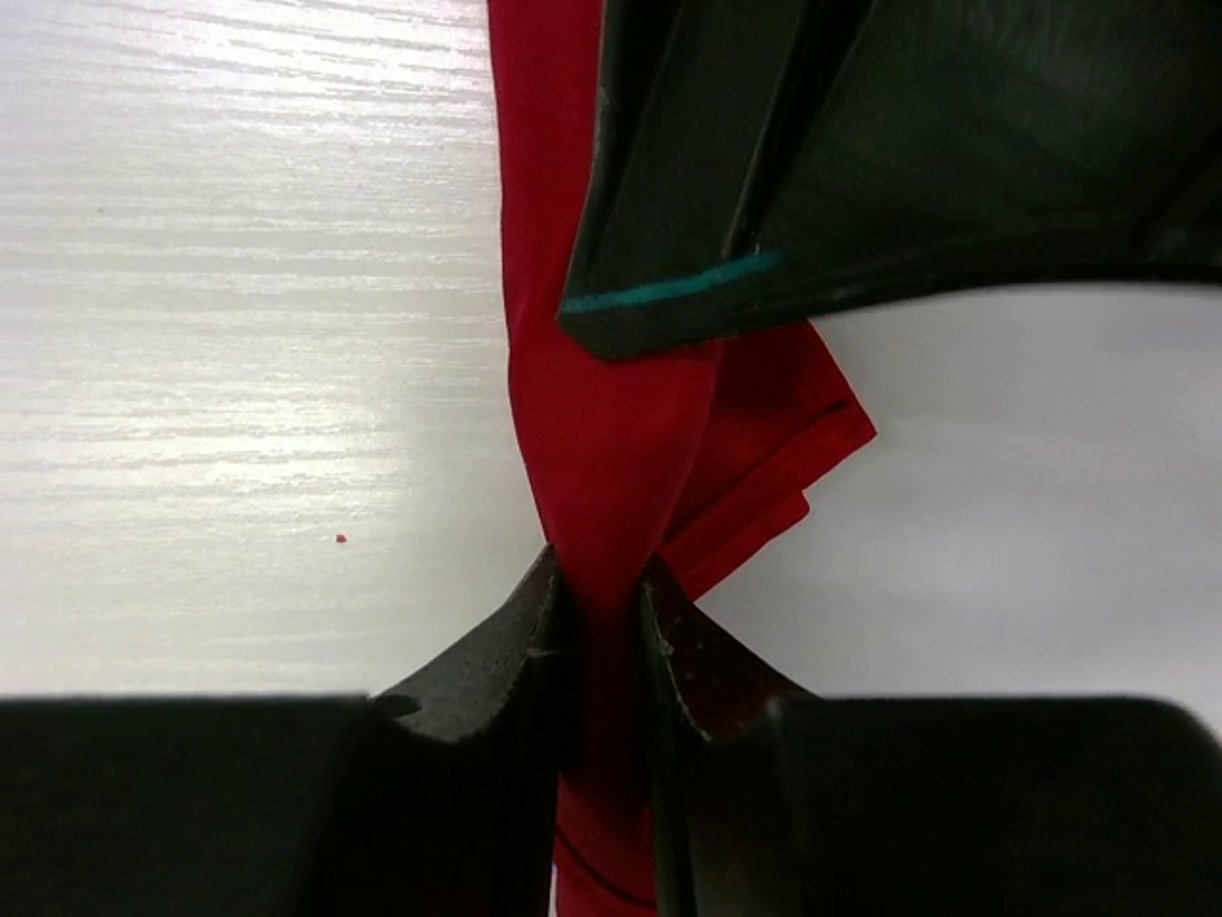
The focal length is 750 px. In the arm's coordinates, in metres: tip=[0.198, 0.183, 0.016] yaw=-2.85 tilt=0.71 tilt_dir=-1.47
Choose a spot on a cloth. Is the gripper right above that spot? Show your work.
Cloth: at (680, 453)
Spot straight below the gripper: (597, 564)
Error right in the picture ≈ 0.013 m
Error up in the picture ≈ 0.024 m
Picture right, in the arm's axes = (cos(yaw), sin(yaw)) = (cos(-2.85), sin(-2.85)) = (-0.958, -0.287)
Picture up, in the arm's axes = (-sin(yaw), cos(yaw)) = (0.287, -0.958)
Move = error right × picture right + error up × picture up = 0.013 × (-0.958, -0.287) + 0.024 × (0.287, -0.958) = (-0.006, -0.027) m
Target = tip + move = (0.198, 0.183) + (-0.006, -0.027) = (0.192, 0.156) m
Length of the move = √((-0.006)² + (-0.027)²) = 0.028 m
Lined up (within 0.02 m)? 0.028 ≥ 0.02, so no
